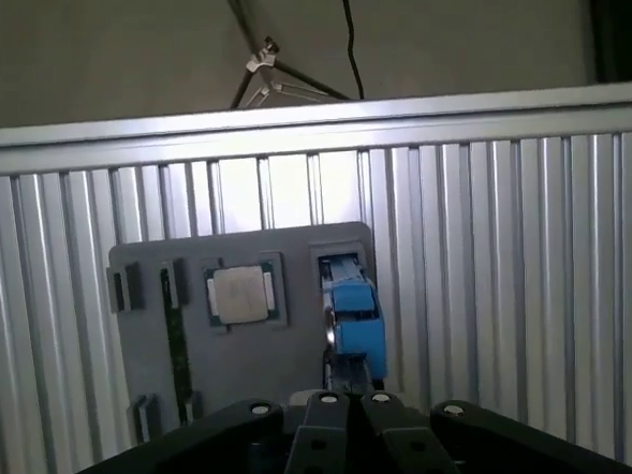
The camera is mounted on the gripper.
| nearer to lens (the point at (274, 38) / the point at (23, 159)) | point at (23, 159) |
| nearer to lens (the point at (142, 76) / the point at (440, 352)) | point at (440, 352) |
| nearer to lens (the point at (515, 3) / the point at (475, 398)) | point at (475, 398) |
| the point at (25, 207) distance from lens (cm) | 33.0 |
